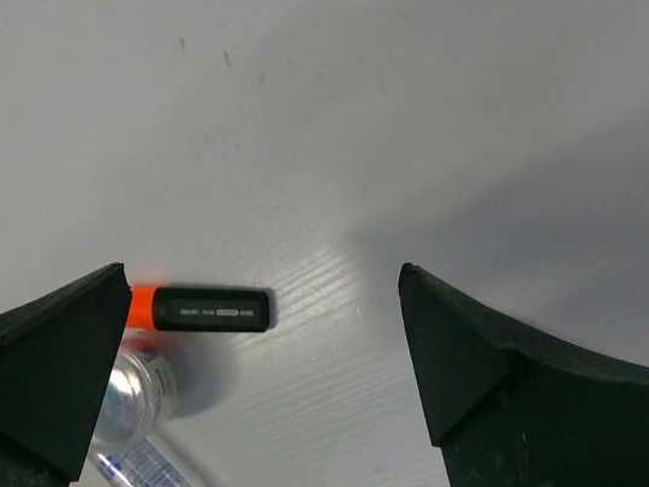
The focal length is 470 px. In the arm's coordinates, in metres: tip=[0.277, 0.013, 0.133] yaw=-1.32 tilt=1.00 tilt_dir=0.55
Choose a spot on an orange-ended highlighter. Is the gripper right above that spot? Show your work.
Orange-ended highlighter: pixel (186, 309)
Spot straight below the gripper: (363, 264)
Error right in the picture ≈ -0.103 m
Error up in the picture ≈ -0.028 m
Picture right, in the arm's axes = (cos(yaw), sin(yaw)) = (cos(-1.32), sin(-1.32)) = (0.248, -0.969)
Picture up, in the arm's axes = (-sin(yaw), cos(yaw)) = (0.969, 0.248)
Move = error right · picture right + error up · picture up = -0.103 · (0.248, -0.969) + (-0.028) · (0.969, 0.248) = (-0.053, 0.093) m
New position = tip + move = (0.277, 0.013) + (-0.053, 0.093) = (0.224, 0.106) m
Distance to move = √((-0.053)² + 0.093²) = 0.107 m
Lined up (within 0.02 m)? 0.107 ≥ 0.02, so no
